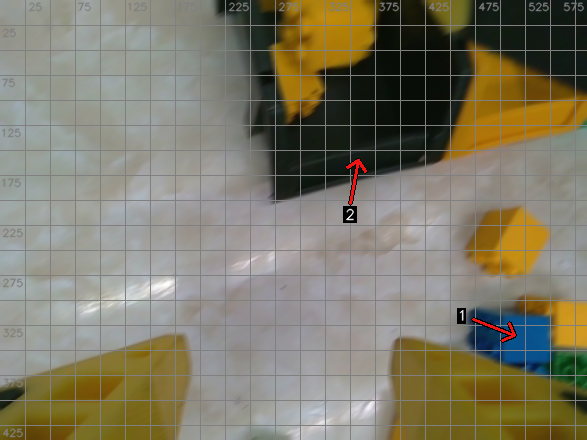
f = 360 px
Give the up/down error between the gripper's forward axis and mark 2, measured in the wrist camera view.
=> up: 0.8 cm
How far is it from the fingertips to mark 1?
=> 22.0 cm
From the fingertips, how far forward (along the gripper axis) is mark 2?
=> 14.9 cm
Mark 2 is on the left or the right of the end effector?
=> right
